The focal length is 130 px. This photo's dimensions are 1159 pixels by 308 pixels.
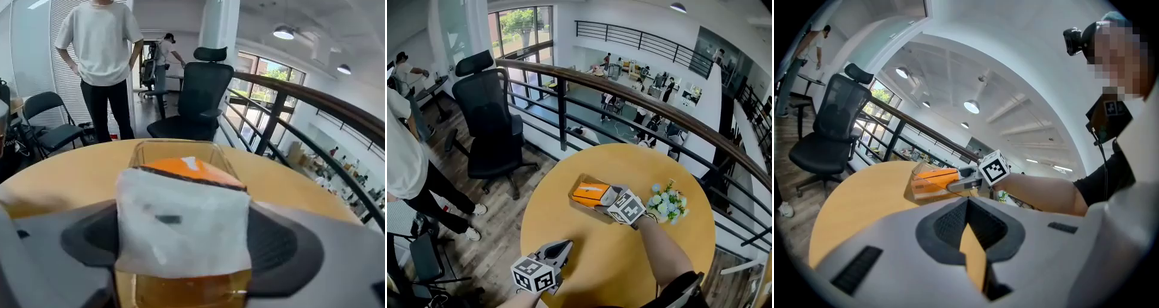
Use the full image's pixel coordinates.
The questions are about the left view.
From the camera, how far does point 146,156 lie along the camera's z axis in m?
0.177

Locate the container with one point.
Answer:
(174, 151)

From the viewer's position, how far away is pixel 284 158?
2.166 feet

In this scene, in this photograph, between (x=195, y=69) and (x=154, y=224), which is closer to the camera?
(x=154, y=224)

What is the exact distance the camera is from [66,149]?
49.79 inches

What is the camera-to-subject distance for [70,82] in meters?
0.943

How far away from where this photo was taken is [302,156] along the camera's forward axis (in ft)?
14.537

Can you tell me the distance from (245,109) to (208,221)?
15.555ft

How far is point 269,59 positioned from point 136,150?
4528 mm

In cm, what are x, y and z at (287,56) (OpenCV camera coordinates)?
(268.0, -256.7, 255.5)

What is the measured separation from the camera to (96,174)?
0.723 feet

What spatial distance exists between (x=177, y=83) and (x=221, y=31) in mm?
2683

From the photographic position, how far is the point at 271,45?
92.19 inches

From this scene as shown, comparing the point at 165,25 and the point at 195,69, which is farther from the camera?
the point at 165,25

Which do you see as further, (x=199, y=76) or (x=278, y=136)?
(x=278, y=136)

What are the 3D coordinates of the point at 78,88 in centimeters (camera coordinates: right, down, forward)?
(-126.5, -69.3, 101.3)

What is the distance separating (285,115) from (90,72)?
5.453m

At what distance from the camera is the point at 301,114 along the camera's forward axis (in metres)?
3.744
